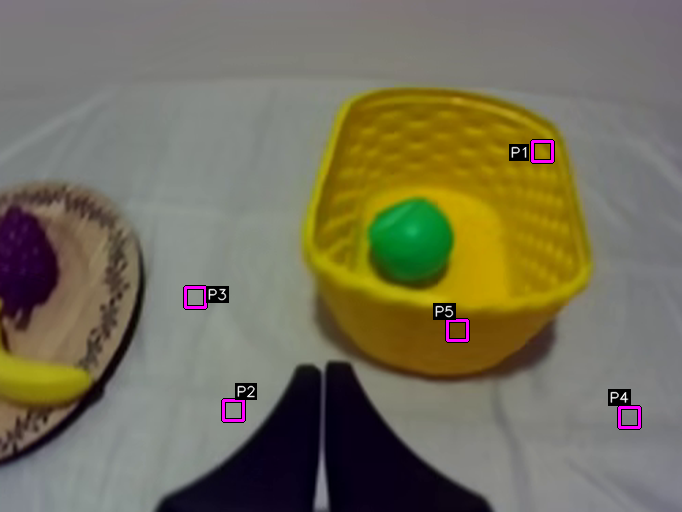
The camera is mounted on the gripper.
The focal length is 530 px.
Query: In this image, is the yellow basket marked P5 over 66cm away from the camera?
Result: no
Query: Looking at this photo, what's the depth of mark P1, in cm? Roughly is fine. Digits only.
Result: 40
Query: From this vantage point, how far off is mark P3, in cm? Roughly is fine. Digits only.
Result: 41
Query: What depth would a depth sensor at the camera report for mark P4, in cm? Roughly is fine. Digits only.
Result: 34
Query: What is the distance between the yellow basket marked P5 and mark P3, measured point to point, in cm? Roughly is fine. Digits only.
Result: 21
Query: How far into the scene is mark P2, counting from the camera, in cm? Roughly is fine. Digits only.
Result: 35
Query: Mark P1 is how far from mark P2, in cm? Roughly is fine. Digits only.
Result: 31
